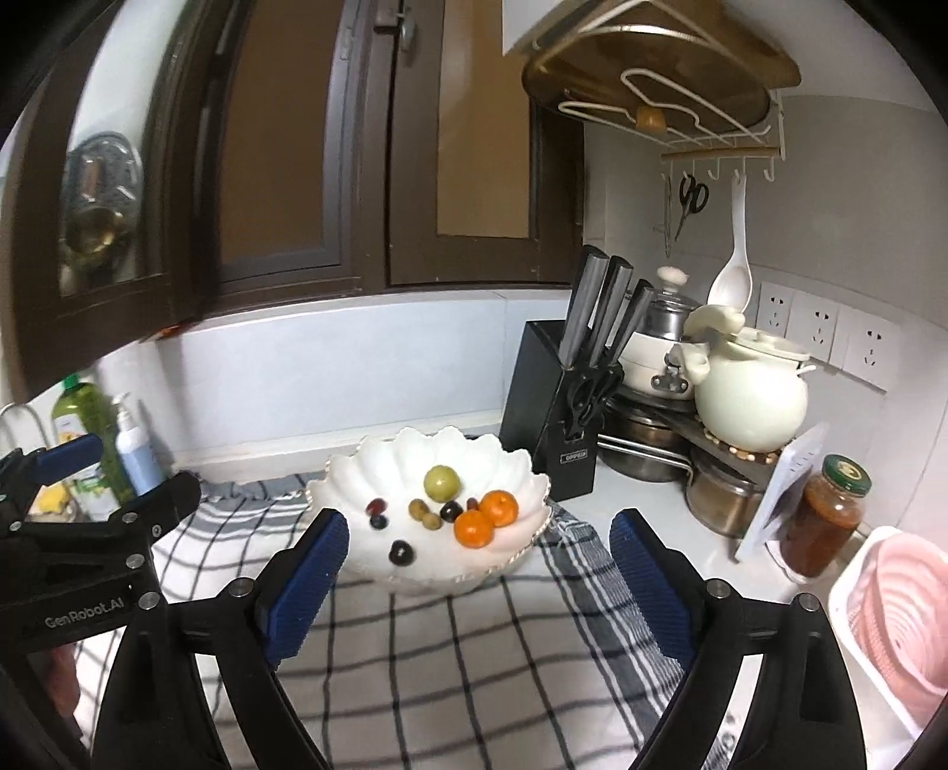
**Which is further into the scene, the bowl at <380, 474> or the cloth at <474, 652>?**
The bowl

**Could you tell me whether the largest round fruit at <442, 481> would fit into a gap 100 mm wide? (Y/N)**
Y

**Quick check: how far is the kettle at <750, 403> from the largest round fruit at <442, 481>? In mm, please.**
~381 mm

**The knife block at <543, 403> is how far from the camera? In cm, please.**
~43.7 cm

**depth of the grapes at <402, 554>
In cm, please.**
~36.3 cm

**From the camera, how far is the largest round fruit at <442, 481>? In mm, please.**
~454 mm

